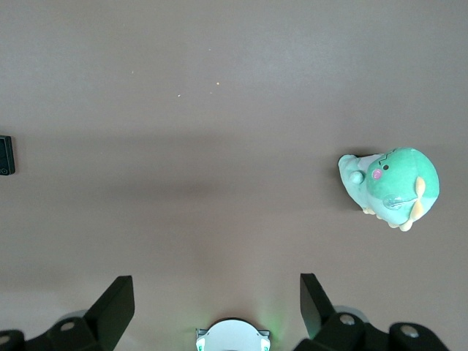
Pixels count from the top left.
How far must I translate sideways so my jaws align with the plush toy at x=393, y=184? 25.6cm right, approximately.
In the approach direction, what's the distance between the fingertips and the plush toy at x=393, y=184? Around 27.0cm to go.
